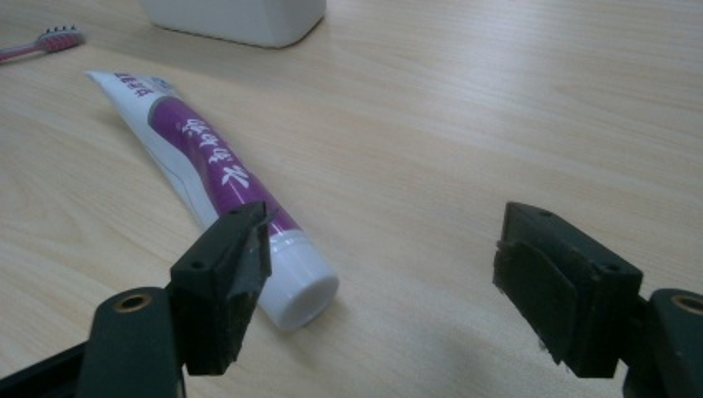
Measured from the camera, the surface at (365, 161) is 186 millimeters away.
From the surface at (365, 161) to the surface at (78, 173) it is 157 millimeters.
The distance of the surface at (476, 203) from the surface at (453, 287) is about 44 millimeters.
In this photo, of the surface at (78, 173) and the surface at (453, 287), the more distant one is the surface at (78, 173).
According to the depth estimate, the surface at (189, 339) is 66 millimeters from the camera.
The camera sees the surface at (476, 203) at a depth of 166 millimeters.
